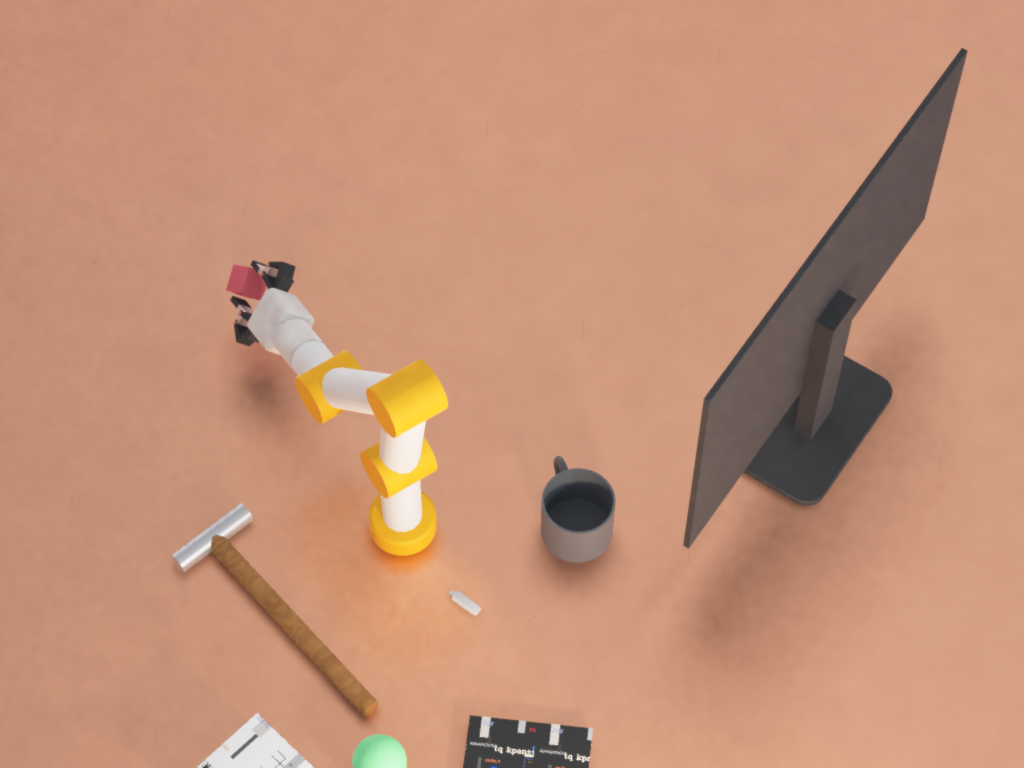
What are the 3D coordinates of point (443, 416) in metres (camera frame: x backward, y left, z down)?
(-3.321, 0.089, 0.042)

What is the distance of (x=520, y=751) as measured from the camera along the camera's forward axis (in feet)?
10.061

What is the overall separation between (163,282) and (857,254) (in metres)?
0.942

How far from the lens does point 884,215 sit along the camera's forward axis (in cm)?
311.0

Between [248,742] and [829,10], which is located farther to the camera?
[829,10]

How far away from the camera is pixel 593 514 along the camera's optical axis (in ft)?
10.649

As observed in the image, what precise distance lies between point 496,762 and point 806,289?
2.211 ft

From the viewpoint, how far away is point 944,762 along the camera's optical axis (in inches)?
121.44

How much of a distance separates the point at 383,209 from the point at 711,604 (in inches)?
28.55

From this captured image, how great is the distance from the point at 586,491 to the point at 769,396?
0.985ft

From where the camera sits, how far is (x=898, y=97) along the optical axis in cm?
358.2

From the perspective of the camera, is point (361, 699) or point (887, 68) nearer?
point (361, 699)

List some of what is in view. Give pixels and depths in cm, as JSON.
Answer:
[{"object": "plug", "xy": [465, 602], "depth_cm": 317.9}, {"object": "block", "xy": [246, 282], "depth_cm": 329.0}]

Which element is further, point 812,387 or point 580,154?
point 580,154

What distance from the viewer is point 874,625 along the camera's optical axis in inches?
125.00

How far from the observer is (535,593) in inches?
125.76

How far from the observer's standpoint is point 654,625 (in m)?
3.173

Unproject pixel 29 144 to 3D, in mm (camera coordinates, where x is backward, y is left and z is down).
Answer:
(-3534, 664, -330)
